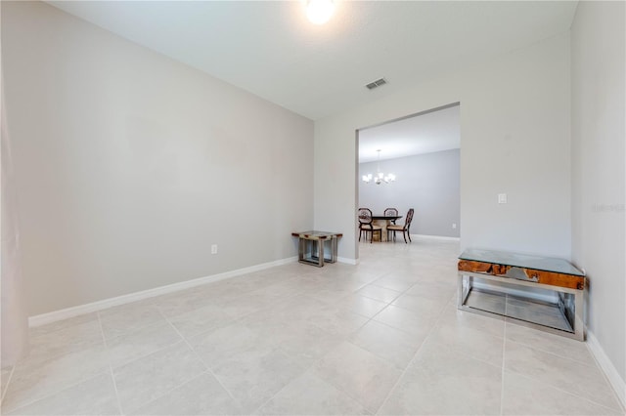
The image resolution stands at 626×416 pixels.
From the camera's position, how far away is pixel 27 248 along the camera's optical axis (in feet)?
6.02

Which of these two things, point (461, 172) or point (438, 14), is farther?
point (461, 172)

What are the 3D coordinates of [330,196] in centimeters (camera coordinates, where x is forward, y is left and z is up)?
(418, -31, 21)

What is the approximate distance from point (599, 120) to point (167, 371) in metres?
3.10

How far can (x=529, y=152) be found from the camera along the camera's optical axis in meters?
2.34

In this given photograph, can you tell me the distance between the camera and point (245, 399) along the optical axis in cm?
113

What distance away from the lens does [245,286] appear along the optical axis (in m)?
2.78

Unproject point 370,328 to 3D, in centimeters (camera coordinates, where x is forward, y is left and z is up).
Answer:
(181, -45, -95)

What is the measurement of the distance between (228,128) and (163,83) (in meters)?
0.82

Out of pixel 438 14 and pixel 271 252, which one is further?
pixel 271 252

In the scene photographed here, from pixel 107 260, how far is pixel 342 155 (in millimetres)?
3383

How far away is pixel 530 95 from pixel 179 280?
429 centimetres

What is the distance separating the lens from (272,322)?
6.22 ft

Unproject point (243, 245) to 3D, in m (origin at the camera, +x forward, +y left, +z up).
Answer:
(3.30, 1.01, -0.54)

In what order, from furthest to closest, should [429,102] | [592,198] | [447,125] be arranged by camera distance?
[447,125]
[429,102]
[592,198]

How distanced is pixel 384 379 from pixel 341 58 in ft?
9.81

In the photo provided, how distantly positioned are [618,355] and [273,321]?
81.3 inches

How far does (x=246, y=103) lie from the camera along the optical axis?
11.0 ft

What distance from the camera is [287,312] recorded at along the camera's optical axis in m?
2.07

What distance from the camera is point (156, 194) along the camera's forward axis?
2.49 metres

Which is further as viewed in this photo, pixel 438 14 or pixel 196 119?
pixel 196 119

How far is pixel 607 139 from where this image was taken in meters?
1.36

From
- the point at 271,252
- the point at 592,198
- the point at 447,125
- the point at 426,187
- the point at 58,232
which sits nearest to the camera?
the point at 592,198
